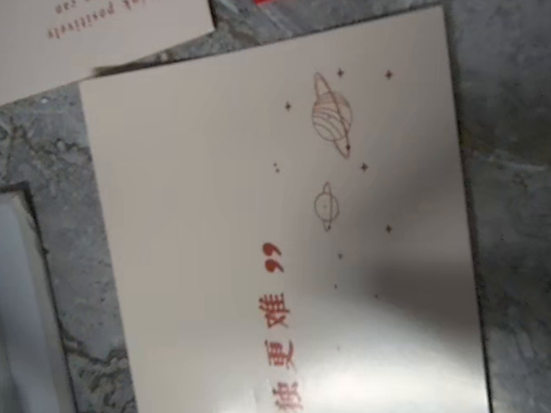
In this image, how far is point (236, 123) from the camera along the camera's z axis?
0.439ft

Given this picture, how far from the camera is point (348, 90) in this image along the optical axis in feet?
0.385

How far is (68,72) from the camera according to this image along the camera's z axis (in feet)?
0.517

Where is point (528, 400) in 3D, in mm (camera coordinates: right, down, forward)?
(52, 37, 110)

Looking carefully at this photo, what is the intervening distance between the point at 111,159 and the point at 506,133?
0.102 metres

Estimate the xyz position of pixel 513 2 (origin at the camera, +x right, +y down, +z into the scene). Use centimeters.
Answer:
(4.4, -3.6, 9.7)

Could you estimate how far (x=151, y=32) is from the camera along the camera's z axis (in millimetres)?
141

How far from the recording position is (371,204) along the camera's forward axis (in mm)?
120

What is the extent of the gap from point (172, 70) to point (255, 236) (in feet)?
0.140

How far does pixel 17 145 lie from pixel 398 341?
121 mm

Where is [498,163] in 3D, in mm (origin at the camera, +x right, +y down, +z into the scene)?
(44, -8, 104)

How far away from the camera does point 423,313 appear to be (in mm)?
118

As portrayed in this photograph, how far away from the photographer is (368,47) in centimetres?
11.3

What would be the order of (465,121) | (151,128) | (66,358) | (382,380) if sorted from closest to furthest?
(465,121) → (382,380) → (151,128) → (66,358)

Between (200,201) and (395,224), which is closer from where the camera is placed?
(395,224)

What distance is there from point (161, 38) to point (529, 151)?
90mm

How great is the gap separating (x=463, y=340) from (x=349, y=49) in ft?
0.204

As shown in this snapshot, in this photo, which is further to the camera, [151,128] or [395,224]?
[151,128]

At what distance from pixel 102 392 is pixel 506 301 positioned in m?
0.120

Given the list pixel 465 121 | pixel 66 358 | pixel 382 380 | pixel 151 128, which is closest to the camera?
pixel 465 121

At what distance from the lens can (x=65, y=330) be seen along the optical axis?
0.587 feet

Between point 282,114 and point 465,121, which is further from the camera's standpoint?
point 282,114

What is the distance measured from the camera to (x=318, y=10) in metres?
0.117
